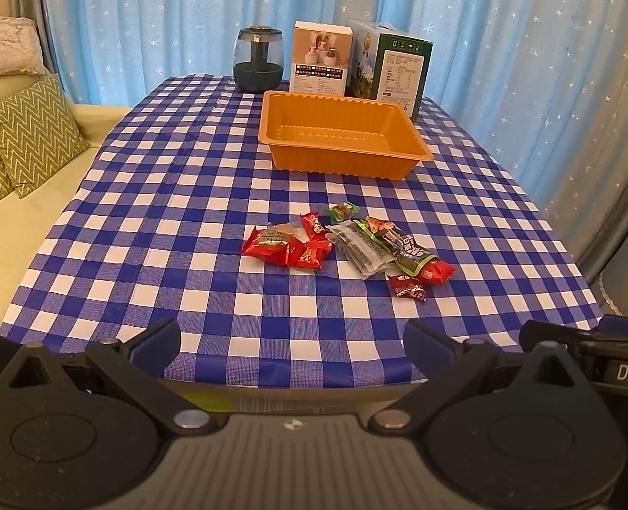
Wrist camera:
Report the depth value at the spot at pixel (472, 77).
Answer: around 915 mm
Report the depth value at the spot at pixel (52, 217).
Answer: around 845 mm
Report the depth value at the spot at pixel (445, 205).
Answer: around 524 mm
